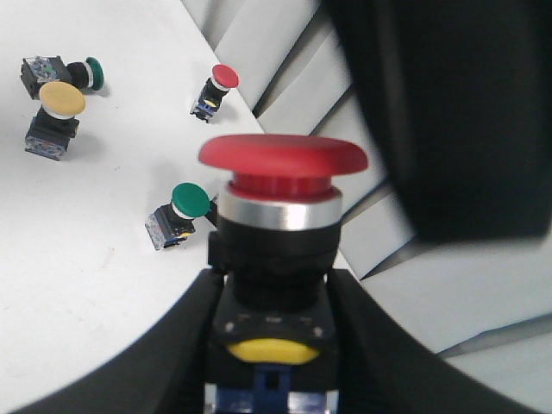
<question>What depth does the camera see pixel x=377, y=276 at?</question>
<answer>58.1 cm from the camera.</answer>
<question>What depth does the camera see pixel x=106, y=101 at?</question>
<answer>51.8 cm from the camera.</answer>
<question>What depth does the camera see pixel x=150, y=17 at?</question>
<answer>65.5 cm from the camera.</answer>
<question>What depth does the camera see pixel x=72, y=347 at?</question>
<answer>35.3 cm from the camera.</answer>
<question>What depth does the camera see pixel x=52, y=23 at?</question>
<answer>53.4 cm from the camera.</answer>
